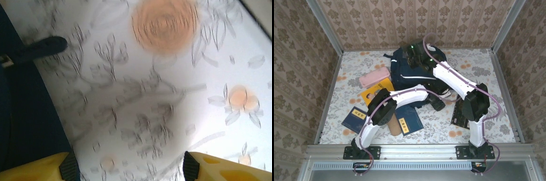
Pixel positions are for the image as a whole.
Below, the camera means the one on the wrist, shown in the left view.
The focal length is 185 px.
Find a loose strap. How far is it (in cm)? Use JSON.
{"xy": [39, 48], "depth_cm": 10.0}
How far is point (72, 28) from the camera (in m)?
0.11
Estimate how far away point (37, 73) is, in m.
0.12
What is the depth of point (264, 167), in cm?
11.8
